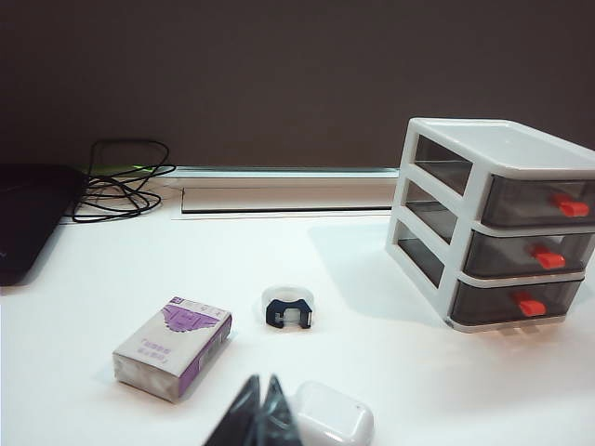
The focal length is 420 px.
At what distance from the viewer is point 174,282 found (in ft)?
1.35

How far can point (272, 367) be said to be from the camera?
326 mm

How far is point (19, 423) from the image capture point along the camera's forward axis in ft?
0.86

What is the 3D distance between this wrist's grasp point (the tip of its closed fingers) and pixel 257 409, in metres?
0.20

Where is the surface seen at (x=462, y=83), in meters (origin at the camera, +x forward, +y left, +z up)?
(0.673, -0.249, 0.224)

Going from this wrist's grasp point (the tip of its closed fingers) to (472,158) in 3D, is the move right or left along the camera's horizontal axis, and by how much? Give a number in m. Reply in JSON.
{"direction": "right", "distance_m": 0.144}

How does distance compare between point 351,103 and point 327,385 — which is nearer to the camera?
point 327,385

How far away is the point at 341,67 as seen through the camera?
24.43 inches

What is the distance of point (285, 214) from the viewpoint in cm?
57.9

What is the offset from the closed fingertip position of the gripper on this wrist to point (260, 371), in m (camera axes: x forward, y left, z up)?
(0.226, 0.025, -0.074)

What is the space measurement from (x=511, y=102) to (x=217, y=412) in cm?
67.2

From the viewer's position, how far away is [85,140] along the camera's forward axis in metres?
0.59

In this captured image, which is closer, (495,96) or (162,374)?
(162,374)

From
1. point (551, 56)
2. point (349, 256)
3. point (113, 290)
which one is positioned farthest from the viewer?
point (551, 56)

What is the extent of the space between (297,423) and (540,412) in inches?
7.20

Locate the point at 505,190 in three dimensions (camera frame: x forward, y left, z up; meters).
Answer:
(0.321, -0.151, 0.026)

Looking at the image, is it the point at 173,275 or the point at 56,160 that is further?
the point at 56,160

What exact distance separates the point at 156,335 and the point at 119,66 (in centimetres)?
40.7

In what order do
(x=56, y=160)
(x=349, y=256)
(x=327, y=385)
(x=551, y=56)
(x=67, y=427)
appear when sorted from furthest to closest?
(x=551, y=56), (x=56, y=160), (x=349, y=256), (x=327, y=385), (x=67, y=427)

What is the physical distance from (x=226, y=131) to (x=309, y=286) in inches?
12.39

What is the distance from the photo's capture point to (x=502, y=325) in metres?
0.39

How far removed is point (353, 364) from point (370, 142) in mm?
441

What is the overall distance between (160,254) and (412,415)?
299 millimetres

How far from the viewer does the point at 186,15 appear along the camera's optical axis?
54.5cm

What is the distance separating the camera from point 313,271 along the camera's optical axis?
0.45 m

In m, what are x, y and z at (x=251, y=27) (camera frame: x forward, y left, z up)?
(0.568, 0.072, 0.264)

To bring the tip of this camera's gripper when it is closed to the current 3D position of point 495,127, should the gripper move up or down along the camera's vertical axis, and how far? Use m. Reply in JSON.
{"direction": "up", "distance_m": 0.136}
